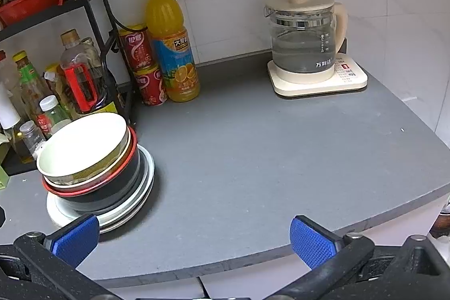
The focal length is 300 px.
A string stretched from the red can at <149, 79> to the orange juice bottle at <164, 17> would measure 153 mm.
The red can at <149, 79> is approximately 57 mm in width.
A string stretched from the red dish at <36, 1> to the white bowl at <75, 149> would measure 298 mm.
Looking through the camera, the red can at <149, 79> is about 671 mm away.
